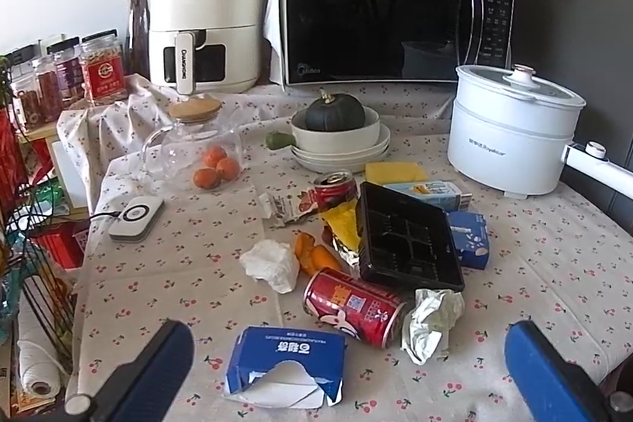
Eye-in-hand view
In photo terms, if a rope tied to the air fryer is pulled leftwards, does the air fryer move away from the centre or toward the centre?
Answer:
away from the centre
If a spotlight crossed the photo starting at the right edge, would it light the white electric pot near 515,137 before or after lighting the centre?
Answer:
before
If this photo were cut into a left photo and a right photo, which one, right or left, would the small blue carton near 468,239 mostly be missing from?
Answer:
left
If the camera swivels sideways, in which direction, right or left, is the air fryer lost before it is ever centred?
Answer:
right
